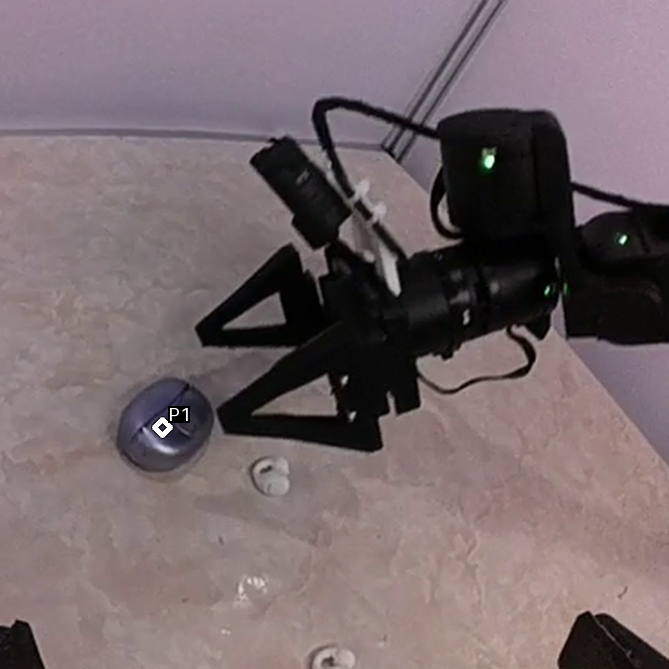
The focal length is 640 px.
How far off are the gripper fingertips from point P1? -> 10.6 inches
